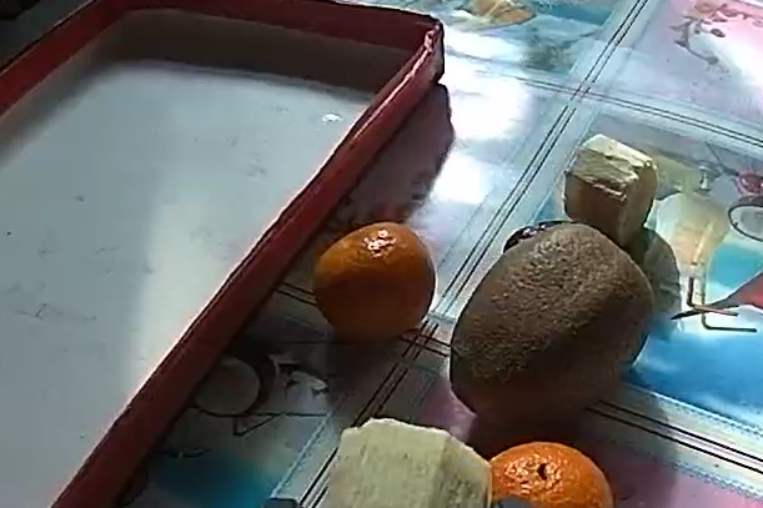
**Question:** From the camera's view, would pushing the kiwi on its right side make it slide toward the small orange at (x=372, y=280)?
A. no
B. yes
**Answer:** B

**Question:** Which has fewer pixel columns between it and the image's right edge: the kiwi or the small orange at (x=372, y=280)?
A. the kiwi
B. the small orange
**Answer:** A

